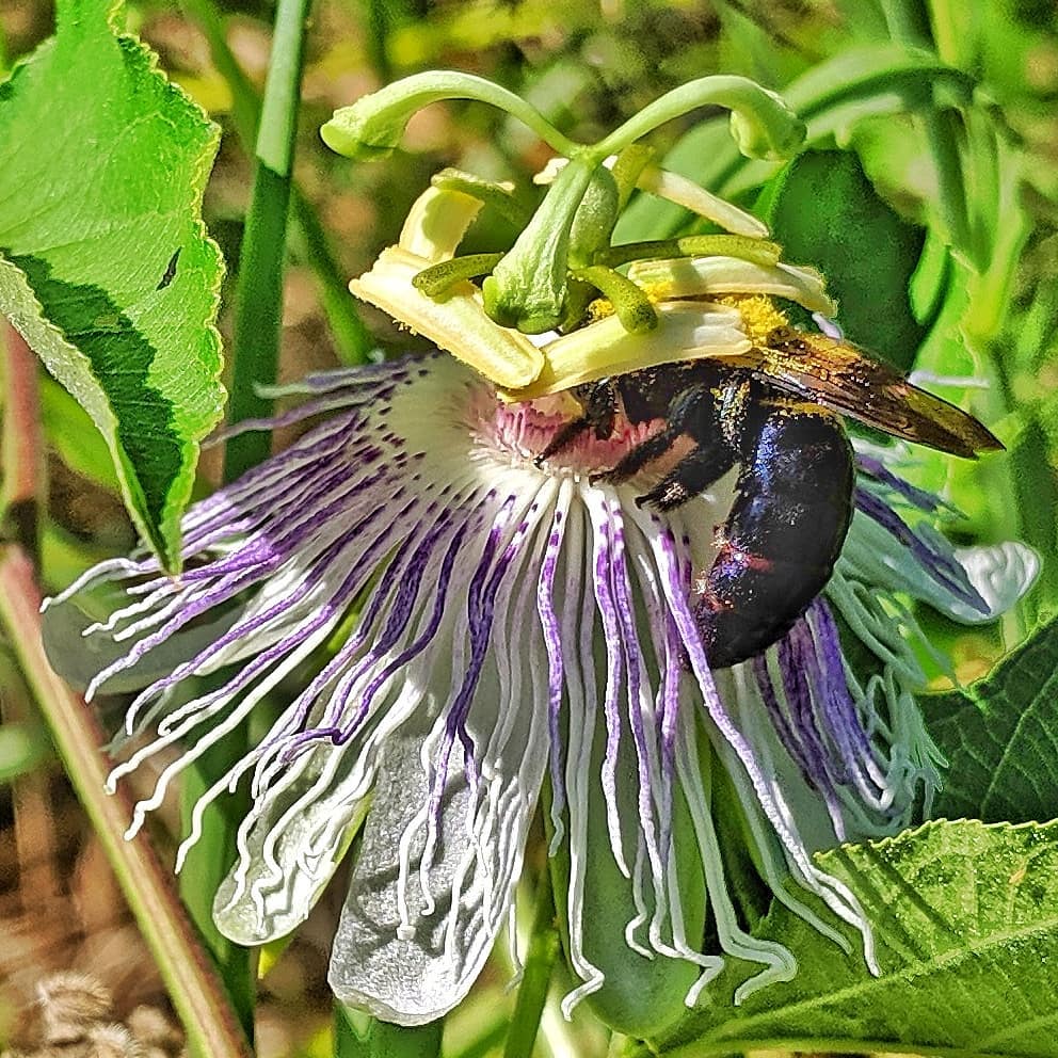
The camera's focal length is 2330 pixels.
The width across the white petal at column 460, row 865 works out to 1.1 centimeters.
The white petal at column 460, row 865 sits 16.0 centimeters from the camera.
